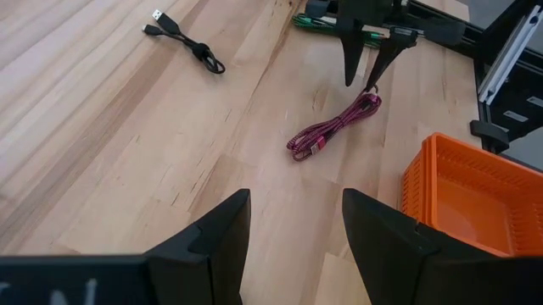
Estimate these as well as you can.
direct distance the spot at pixel x=337, y=182–the spot at pixel x=450, y=110 (centimetres):
25.0
estimated 3D distance, the spot at pixel x=150, y=35 to the spot at pixel x=183, y=187 (centimetres):
22.6
the spot at pixel x=421, y=85/the spot at pixel x=183, y=187 closer to camera:
spot at pixel x=183, y=187
the spot at pixel x=421, y=85 to the spot at pixel x=381, y=284 dist (centimetres):
44.0
farther of the spot at pixel x=150, y=35 and the spot at pixel x=381, y=284:
spot at pixel x=150, y=35
deeper object, the spot at pixel x=450, y=110 vs the spot at pixel x=337, y=182:
spot at pixel x=450, y=110
the spot at pixel x=219, y=32 depth value (centimetres):
39.6
